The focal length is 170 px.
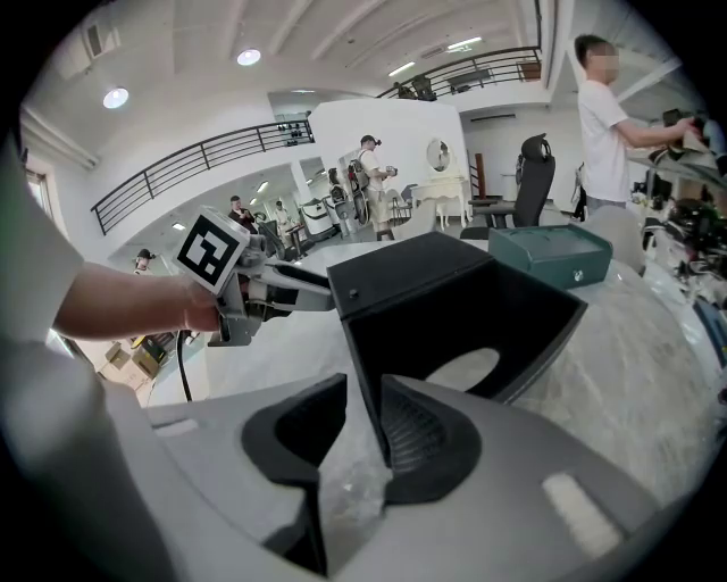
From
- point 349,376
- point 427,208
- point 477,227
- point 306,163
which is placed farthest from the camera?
point 306,163

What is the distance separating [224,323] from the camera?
0.179m

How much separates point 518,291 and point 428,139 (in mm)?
3686

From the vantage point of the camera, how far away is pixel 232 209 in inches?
104.37

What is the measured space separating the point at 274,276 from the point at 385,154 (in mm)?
4118

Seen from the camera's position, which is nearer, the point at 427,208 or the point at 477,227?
the point at 427,208

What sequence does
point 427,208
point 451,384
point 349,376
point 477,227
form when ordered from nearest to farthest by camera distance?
1. point 451,384
2. point 349,376
3. point 427,208
4. point 477,227

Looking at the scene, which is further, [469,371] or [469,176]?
[469,176]

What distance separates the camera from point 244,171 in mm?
3230

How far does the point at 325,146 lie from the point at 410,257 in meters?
5.408

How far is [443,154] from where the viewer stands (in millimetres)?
2427

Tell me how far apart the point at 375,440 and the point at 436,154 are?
3745 millimetres

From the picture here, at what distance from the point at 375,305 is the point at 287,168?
18.691ft

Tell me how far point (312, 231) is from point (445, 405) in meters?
4.881

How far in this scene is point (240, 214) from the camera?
2.730m

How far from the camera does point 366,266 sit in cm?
23.9

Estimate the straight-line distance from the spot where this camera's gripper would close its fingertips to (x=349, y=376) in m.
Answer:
0.126

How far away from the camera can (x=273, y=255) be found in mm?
3046

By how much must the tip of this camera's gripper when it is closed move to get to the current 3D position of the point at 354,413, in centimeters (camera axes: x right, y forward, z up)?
(-0.4, 6.5, -8.9)

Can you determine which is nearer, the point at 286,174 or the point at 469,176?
the point at 469,176

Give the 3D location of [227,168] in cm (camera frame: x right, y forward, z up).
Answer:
(-327.5, 294.9, 288.8)

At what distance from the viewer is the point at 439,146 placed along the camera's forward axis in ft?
7.853

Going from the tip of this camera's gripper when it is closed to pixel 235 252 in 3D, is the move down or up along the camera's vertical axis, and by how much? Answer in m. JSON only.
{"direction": "up", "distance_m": 0.088}

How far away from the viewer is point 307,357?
0.263 meters

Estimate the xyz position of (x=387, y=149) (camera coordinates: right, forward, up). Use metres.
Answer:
(0.494, 2.999, 2.928)

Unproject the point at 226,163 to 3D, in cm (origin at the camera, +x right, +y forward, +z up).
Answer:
(-329.9, 288.0, 302.1)

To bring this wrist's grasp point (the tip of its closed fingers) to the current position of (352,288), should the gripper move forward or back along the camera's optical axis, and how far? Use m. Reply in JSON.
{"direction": "forward", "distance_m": 0.097}
